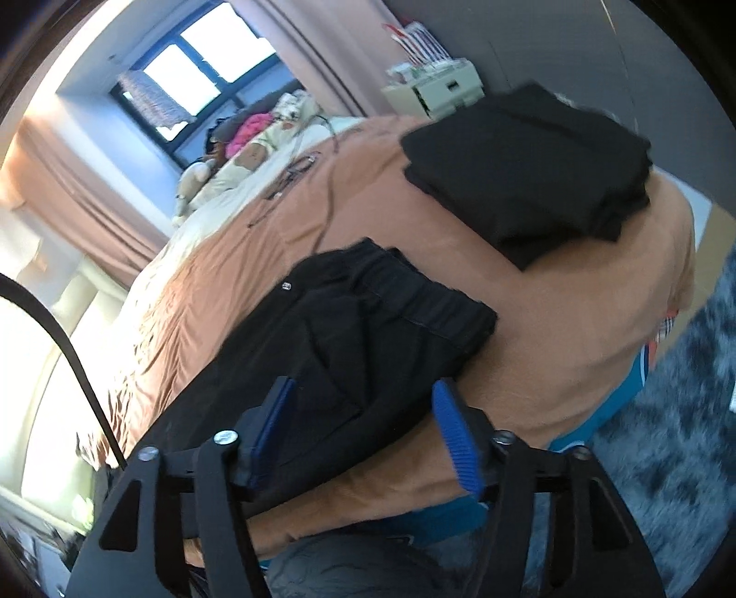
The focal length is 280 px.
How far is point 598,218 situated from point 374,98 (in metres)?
1.72

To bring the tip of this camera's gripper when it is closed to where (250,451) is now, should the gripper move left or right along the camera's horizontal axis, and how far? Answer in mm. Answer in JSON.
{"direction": "left", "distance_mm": 34}

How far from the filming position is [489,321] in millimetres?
208

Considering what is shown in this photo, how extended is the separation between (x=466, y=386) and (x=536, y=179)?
0.622ft

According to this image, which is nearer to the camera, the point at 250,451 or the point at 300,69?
the point at 250,451

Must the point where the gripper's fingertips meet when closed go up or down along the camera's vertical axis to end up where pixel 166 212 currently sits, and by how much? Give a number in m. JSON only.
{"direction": "up", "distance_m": 0.695}

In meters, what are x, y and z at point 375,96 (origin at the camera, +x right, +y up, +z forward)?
(0.044, 1.288, 1.394)

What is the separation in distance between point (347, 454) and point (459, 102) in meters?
1.74

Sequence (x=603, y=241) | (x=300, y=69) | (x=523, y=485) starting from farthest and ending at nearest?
(x=300, y=69) > (x=603, y=241) > (x=523, y=485)

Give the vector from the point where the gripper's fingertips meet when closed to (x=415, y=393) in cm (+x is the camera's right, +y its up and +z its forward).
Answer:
(3.4, -2.3, 8.2)

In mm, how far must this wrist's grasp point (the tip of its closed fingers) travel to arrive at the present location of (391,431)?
98

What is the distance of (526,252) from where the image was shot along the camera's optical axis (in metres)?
0.23

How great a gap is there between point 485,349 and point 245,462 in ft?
0.65

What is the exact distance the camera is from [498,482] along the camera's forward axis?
0.06m

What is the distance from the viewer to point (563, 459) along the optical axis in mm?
67

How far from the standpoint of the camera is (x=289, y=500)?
0.738 feet

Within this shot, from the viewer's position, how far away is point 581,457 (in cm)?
6.3

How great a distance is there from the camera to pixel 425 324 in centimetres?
23.6

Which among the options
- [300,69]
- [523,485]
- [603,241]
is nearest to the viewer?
[523,485]

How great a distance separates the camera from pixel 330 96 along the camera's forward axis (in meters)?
1.33

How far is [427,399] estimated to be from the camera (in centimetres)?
20.8

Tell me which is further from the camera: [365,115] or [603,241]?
[365,115]

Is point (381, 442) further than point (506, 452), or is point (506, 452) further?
point (381, 442)

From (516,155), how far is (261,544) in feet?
1.53

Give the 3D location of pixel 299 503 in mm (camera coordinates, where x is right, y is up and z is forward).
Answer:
(-63, -173, 224)

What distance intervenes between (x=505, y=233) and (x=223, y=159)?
5.426ft

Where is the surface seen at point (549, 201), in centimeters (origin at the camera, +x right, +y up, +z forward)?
(15.1, 9.3, 19.7)
